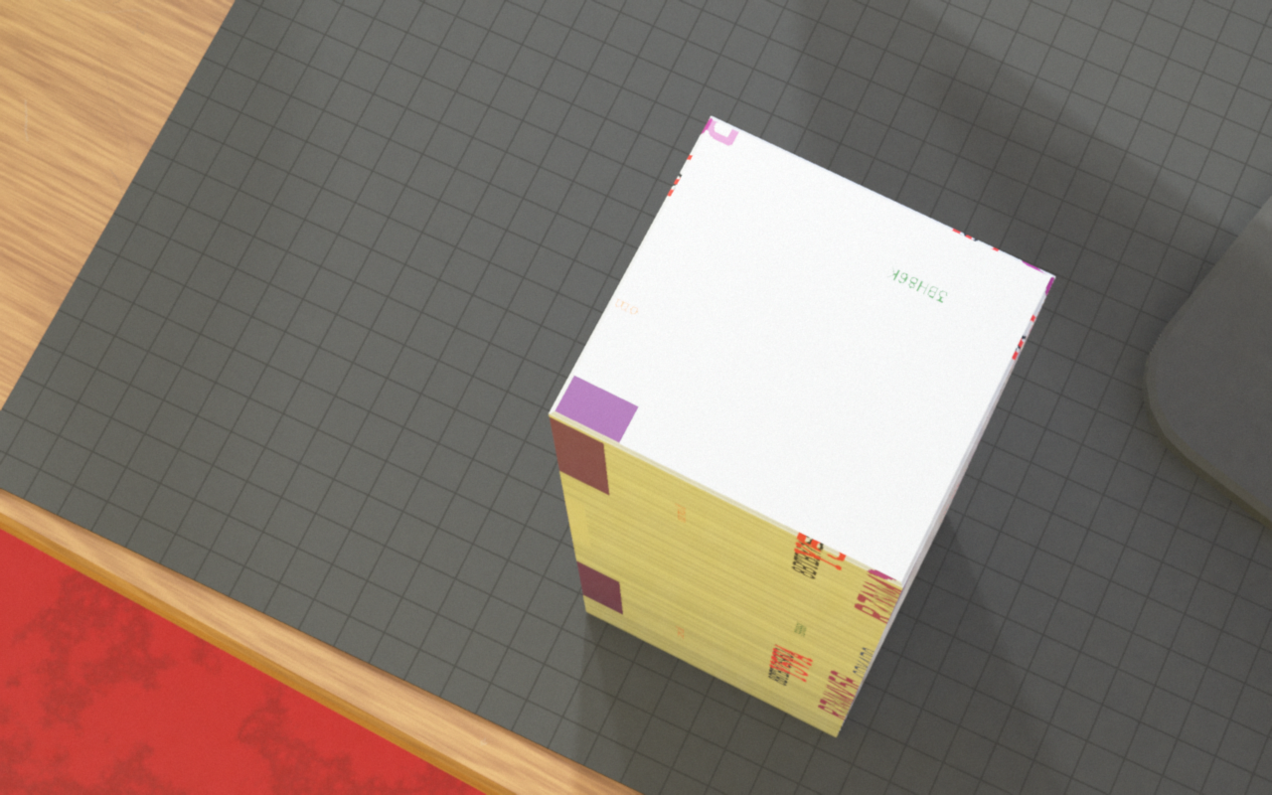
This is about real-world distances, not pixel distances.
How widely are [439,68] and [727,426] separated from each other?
10.18 inches

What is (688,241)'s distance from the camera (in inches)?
17.52

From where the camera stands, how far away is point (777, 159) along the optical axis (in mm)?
449

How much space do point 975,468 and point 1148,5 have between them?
14.7 cm

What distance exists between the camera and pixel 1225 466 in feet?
2.015

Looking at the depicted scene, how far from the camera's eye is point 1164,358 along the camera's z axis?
0.623 meters

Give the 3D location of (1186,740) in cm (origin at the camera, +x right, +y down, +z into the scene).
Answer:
(14.2, 8.9, 60.4)

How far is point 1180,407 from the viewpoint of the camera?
619 millimetres

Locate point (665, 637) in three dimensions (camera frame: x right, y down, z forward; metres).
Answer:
(0.007, 0.061, 0.593)

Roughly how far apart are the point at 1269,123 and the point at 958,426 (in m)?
0.262

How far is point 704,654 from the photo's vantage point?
588mm

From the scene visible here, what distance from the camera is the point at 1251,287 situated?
2.062 ft

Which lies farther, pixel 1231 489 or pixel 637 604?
pixel 1231 489

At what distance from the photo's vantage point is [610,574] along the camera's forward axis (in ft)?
1.811

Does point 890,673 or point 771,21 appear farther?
point 771,21

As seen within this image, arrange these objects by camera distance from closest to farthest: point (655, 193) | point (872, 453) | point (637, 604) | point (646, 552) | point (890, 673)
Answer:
point (872, 453)
point (646, 552)
point (637, 604)
point (890, 673)
point (655, 193)

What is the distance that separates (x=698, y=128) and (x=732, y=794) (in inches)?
7.32
